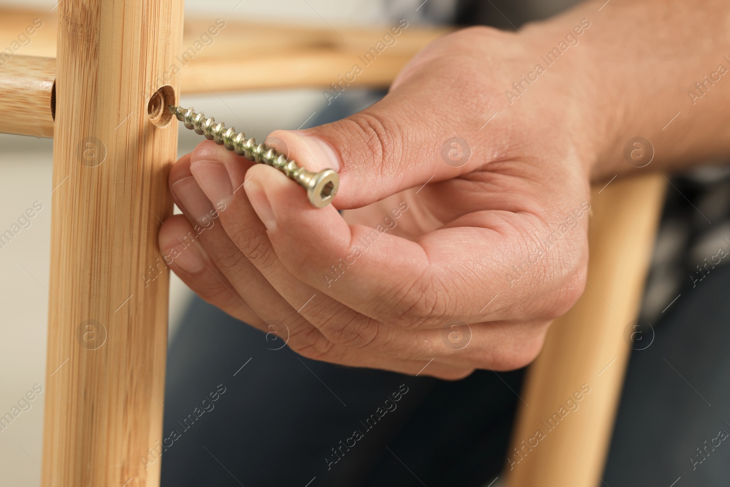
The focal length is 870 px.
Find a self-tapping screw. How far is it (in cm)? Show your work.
Pixel: (263, 154)
Endpoints: (168, 107), (336, 193)
Apparent size = √((336 − 168)² + (193 − 107)²) = 189 px
True size ≈ 4.3 cm
Distance from the camera = focal length × true size / apparent size = 870 × 4.3 / 189 = 19.8 cm
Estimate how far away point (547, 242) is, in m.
0.253
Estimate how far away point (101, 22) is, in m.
0.204
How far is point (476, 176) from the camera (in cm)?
26.7
